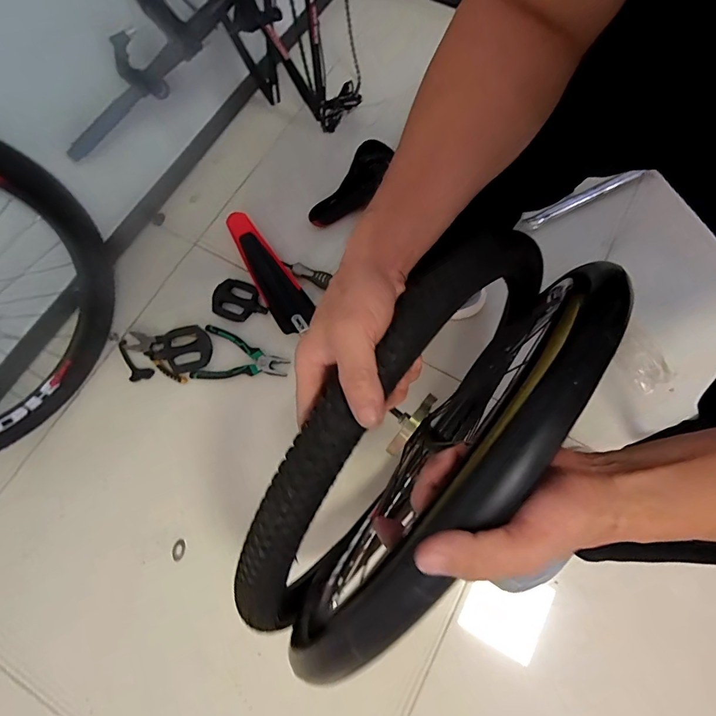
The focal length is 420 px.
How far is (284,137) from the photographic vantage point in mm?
1040

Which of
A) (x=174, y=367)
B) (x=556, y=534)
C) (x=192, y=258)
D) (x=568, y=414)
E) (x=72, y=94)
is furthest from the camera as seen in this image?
(x=192, y=258)

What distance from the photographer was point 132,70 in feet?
2.183

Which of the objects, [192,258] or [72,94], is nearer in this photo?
[72,94]

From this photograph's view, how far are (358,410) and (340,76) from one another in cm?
116.1

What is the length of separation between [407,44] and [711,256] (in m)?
0.831

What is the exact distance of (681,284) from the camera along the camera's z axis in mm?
953

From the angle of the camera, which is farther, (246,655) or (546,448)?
(246,655)

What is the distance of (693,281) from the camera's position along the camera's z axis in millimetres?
939

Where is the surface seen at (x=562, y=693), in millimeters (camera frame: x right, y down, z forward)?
(325, 535, 674)

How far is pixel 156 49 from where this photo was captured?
669 millimetres

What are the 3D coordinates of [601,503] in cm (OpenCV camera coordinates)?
(14.8, 8.8, 25.7)

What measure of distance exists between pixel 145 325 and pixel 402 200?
0.725 metres

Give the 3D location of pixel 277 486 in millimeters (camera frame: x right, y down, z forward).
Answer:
(-60, 95, 315)

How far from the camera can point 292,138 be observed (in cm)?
103.7

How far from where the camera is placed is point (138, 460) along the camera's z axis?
2.590ft

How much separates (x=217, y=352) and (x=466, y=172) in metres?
0.635

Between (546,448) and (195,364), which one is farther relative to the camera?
(195,364)

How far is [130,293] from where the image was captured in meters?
0.884

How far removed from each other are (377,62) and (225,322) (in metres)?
0.719

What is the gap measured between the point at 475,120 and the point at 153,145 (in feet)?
2.444

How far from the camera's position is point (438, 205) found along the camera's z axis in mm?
330

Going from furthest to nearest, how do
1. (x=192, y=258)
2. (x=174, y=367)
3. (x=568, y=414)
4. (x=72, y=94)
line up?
(x=192, y=258) → (x=174, y=367) → (x=72, y=94) → (x=568, y=414)
